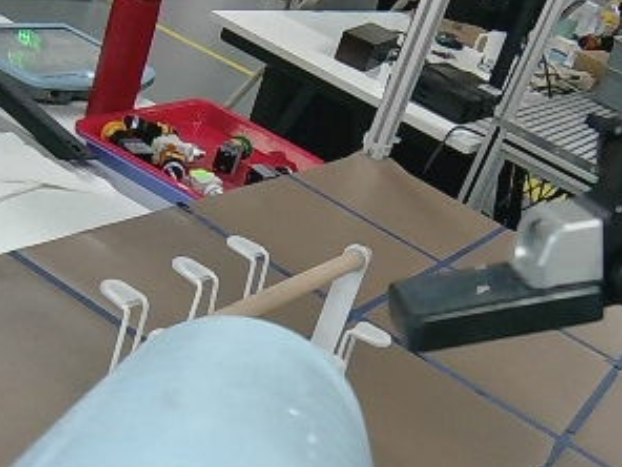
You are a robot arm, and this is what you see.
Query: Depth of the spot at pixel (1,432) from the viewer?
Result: The camera is 0.655m from the spot at pixel (1,432).
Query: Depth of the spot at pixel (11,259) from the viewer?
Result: The camera is 0.855m from the spot at pixel (11,259).
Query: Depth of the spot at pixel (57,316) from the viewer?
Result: The camera is 0.802m from the spot at pixel (57,316).
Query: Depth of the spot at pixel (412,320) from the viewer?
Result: The camera is 0.175m from the spot at pixel (412,320).
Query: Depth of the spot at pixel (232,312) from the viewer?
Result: The camera is 0.551m from the spot at pixel (232,312).
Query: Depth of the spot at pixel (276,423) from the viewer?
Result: The camera is 0.167m from the spot at pixel (276,423).
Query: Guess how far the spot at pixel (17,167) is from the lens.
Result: Approximately 1.192m.
